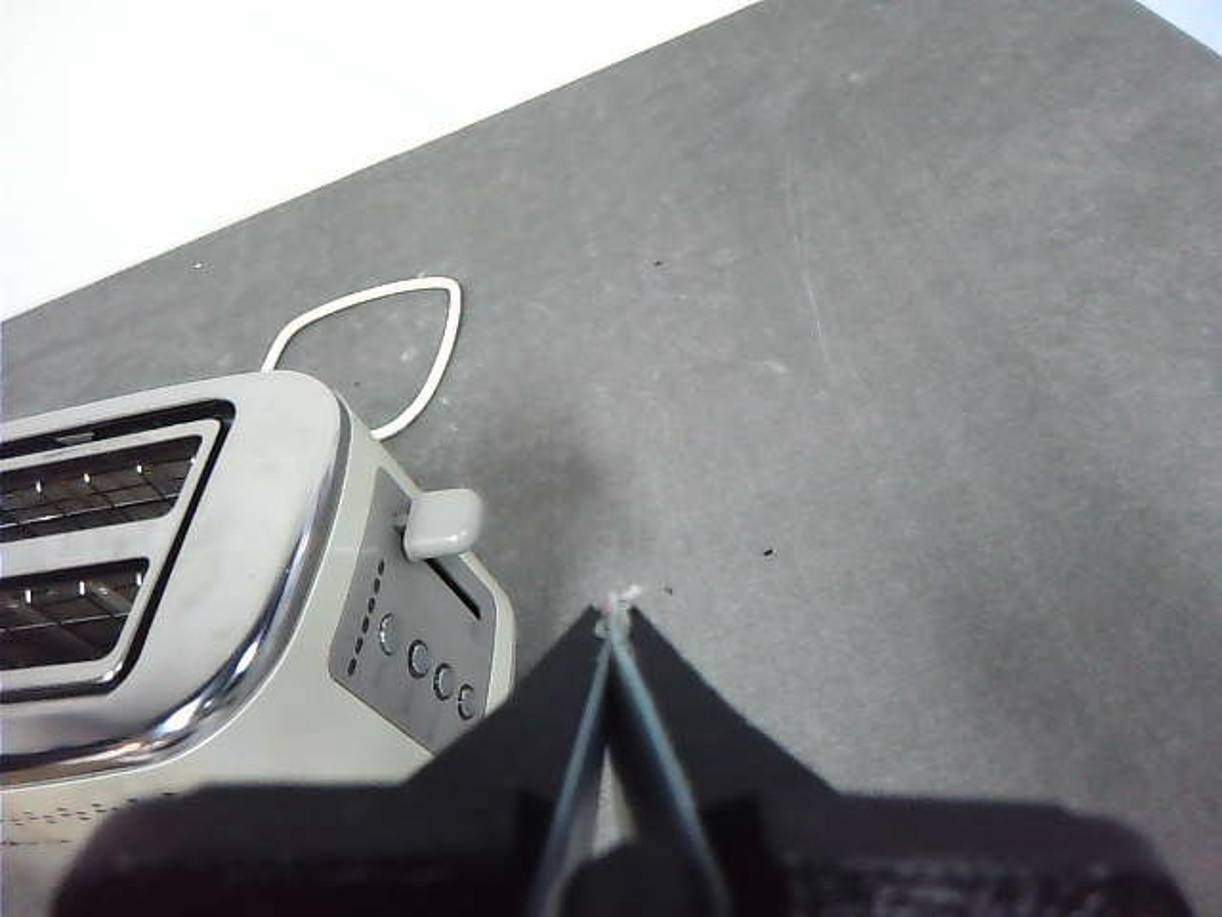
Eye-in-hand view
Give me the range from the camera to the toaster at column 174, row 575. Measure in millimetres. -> 272 millimetres.
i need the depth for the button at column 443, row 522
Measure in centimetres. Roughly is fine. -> 32 centimetres.
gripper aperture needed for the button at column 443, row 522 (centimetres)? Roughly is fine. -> 3 centimetres.
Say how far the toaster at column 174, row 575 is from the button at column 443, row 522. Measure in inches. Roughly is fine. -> 4 inches.
